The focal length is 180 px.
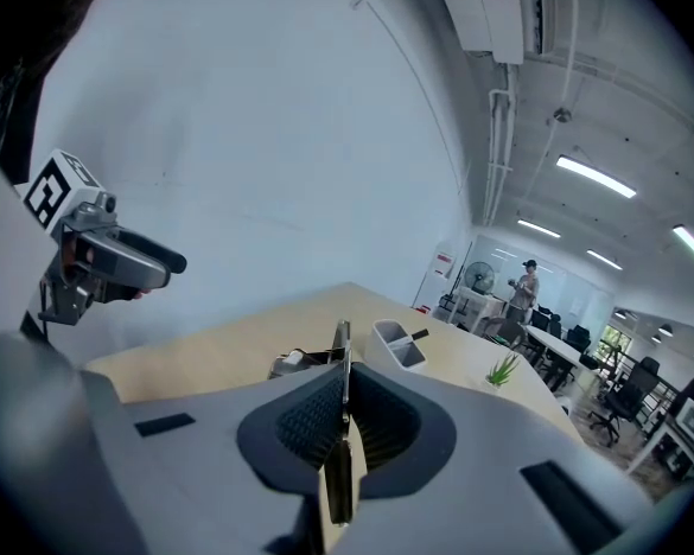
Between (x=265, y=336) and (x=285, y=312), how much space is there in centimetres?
12.9

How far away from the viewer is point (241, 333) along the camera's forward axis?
34.9 cm

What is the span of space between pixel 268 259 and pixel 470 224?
16.810 ft

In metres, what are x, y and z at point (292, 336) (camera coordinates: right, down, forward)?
(-0.129, 0.138, 0.403)

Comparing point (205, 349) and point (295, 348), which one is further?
point (295, 348)

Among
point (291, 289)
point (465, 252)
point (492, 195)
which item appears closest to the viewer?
point (291, 289)

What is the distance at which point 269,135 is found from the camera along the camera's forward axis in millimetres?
445

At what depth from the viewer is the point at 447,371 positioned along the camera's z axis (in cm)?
42.7

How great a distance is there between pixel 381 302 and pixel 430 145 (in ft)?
4.530

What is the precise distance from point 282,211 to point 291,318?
374mm

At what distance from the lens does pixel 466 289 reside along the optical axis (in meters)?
2.959

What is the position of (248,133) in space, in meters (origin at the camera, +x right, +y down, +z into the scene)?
(-0.290, -0.419, 0.399)

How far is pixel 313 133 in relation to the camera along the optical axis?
542mm

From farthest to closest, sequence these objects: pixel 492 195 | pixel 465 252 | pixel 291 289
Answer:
pixel 465 252, pixel 492 195, pixel 291 289

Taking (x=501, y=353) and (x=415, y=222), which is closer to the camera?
(x=501, y=353)

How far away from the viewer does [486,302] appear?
261.7 cm

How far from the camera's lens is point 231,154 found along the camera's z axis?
39.7cm

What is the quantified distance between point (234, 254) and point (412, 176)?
1253 mm

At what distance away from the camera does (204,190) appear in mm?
388

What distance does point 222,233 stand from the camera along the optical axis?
0.472 meters

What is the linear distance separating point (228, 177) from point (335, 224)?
0.487m

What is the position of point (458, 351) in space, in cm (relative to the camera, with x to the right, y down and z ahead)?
(39.8, 26.8, 55.4)

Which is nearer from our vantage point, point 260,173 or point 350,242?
point 260,173
